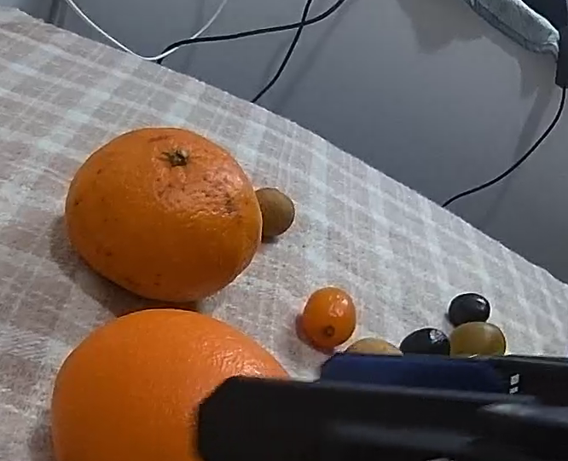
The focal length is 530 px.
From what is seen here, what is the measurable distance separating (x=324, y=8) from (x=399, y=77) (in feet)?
0.343

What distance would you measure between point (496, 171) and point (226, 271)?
0.490m

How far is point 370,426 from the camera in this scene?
0.212 ft

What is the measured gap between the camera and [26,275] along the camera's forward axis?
6.74 inches

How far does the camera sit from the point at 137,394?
0.339ft

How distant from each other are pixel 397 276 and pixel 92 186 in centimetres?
18.9

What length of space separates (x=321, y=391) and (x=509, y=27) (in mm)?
526

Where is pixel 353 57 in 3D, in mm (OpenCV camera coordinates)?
(76, -179, 521)

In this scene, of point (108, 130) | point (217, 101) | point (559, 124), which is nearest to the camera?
point (108, 130)

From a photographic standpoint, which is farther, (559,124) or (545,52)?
(559,124)

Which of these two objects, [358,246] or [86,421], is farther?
[358,246]

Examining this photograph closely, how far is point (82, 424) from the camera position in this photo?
101 mm

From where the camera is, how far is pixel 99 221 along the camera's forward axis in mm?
169

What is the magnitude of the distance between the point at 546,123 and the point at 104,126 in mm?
485

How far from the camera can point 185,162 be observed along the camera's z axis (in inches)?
7.16

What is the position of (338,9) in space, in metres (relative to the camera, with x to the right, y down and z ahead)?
(0.060, -0.221, 0.491)

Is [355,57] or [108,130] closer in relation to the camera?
[108,130]

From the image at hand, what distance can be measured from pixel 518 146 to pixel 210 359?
549 millimetres

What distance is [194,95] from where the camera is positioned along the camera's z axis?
1.152ft

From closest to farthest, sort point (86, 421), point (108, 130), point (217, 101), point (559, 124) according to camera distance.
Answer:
point (86, 421) < point (108, 130) < point (217, 101) < point (559, 124)

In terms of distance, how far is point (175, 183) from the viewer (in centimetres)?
17.3

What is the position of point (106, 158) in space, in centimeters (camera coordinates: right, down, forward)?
(-6.1, -2.7, 17.8)

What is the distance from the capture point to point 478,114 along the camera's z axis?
1.790ft
